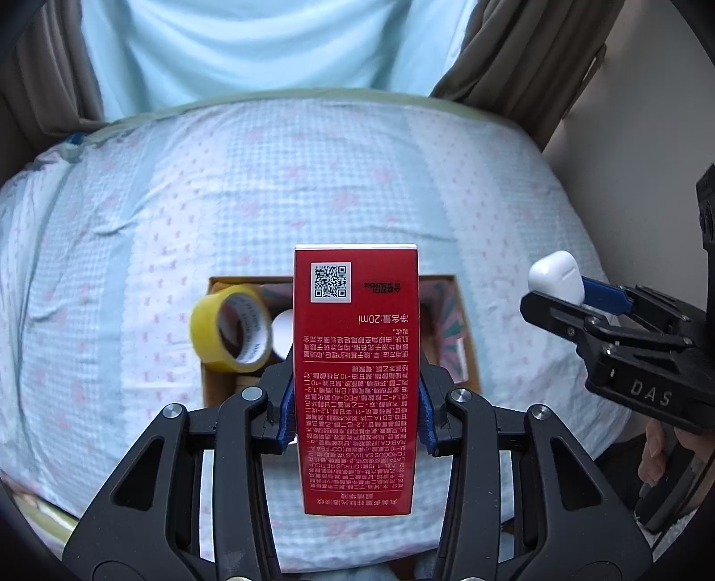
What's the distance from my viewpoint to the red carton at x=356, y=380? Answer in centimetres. Depth: 7.9 centimetres.
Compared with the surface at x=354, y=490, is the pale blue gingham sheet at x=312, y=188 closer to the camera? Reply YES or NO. NO.
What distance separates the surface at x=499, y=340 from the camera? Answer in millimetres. Close to 421 millimetres.
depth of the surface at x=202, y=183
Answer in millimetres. The surface at x=202, y=183 sits about 447 millimetres away.
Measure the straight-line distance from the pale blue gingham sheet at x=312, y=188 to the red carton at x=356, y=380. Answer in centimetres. Best guess: 44.7 centimetres.
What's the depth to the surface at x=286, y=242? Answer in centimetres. That's 42.7 centimetres.
